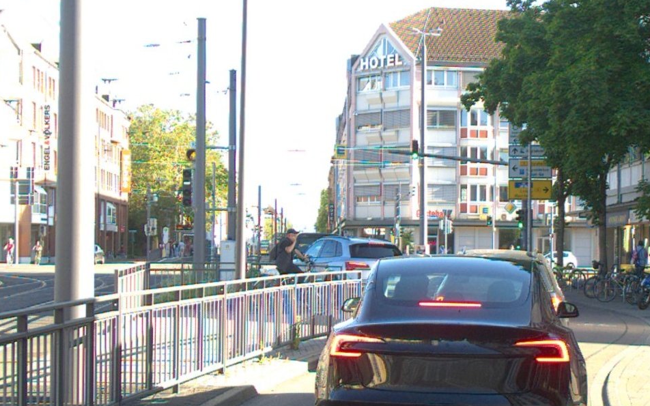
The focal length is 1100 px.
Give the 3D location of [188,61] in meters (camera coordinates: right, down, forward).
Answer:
(-3.51, -3.46, 28.70)

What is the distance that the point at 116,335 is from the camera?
880 centimetres

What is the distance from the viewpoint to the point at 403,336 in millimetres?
6855

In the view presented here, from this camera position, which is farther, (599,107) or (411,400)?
(599,107)

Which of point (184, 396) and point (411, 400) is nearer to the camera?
point (411, 400)

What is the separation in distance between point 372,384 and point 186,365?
3907mm

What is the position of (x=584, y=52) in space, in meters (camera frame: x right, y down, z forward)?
(6.87, -3.79, 29.00)

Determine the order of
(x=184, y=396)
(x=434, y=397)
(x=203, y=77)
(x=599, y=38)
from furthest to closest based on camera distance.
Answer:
(x=599, y=38), (x=203, y=77), (x=184, y=396), (x=434, y=397)

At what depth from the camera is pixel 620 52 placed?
29731 mm

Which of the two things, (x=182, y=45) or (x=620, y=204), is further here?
(x=620, y=204)

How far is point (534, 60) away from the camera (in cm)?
3466

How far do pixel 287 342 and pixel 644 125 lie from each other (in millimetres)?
16512

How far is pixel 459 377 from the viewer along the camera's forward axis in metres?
6.76

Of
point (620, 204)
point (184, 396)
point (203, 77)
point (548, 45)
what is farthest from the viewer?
point (620, 204)

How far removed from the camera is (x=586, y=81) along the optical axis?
2715cm

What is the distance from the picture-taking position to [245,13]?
43.0ft

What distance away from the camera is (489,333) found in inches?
267

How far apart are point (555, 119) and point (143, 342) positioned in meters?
21.2

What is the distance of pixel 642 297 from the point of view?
94.5 feet

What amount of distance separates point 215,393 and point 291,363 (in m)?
2.59

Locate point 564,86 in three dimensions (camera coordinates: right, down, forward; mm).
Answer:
(6152, -2866, 28201)

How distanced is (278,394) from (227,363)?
864mm

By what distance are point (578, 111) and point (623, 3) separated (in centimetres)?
278
